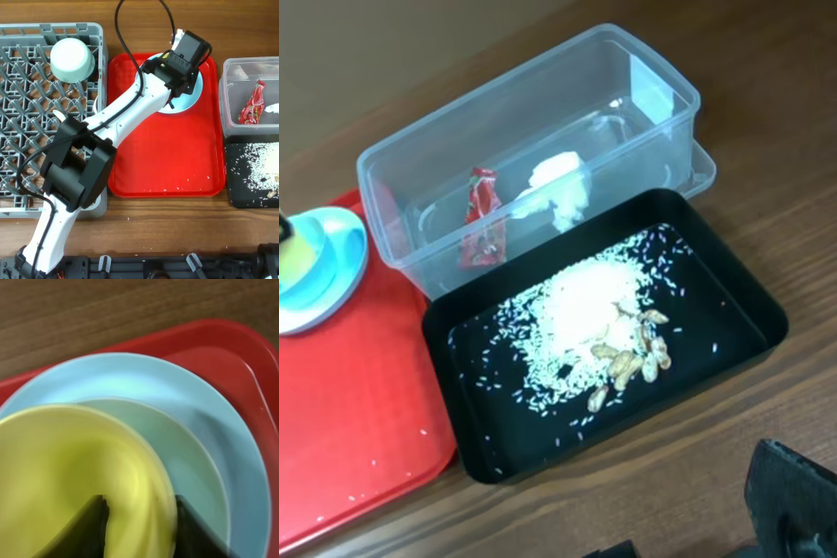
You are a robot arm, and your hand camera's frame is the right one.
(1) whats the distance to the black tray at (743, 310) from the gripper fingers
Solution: about 37 centimetres
